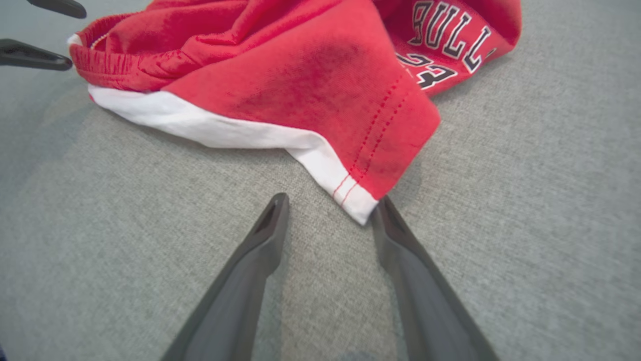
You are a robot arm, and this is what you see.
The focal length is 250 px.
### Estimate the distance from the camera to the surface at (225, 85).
Approximately 106mm

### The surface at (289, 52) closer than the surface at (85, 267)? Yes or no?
Yes

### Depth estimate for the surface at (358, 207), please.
Approximately 96mm

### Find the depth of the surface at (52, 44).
Approximately 239mm

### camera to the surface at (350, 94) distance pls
Approximately 90mm

